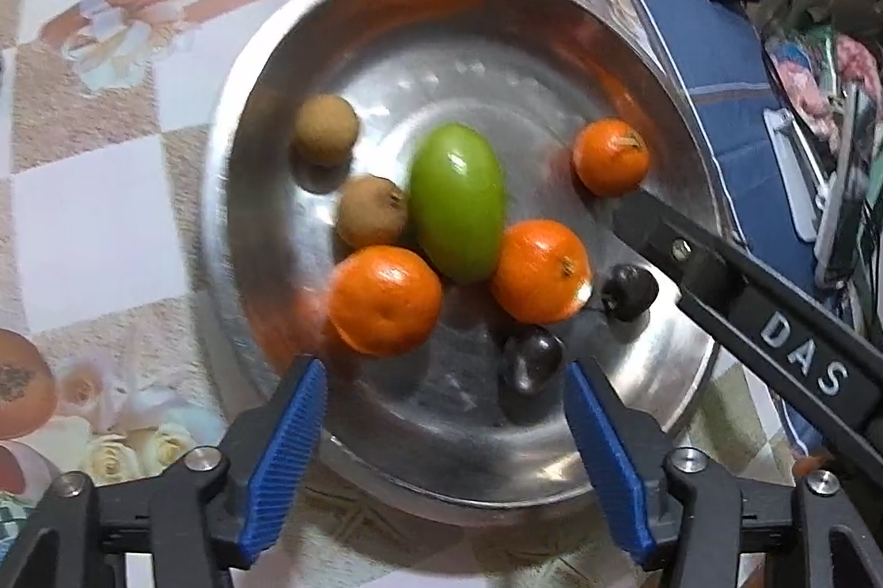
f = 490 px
What is the depth value of the steel bowl?
1. 106mm
2. 149mm
3. 209mm
3. 209mm
gripper aperture needed for the green fruit at (456, 183)?
1. 20mm
2. 7mm
3. 34mm
4. 12mm
3. 34mm
Of the dark round fruit at (631, 291) and the green fruit at (456, 183), which has the smaller depth?
1. the dark round fruit
2. the green fruit
2. the green fruit
If you measured the green fruit at (456, 183) with a tape, what would you get along its longest side?
1. 124mm
2. 57mm
2. 57mm
